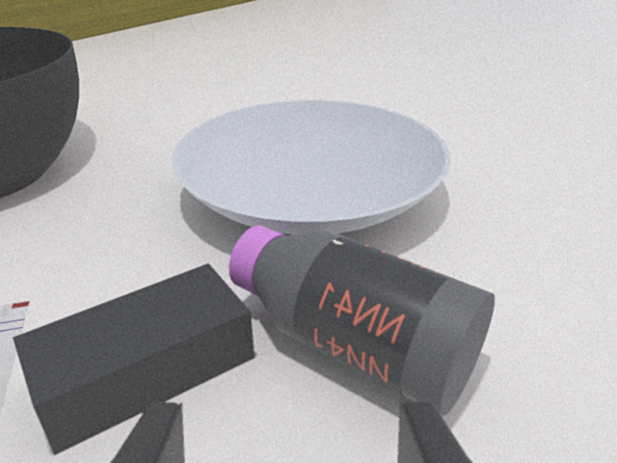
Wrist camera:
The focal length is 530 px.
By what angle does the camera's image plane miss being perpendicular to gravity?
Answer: 56 deg
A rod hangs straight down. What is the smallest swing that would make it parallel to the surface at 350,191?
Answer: 90 deg
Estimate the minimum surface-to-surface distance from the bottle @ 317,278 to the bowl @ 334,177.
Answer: 7 mm
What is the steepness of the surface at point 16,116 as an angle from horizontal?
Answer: 84 deg
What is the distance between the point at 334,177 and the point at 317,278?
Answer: 161 mm
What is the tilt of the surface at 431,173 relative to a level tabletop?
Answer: 50 deg
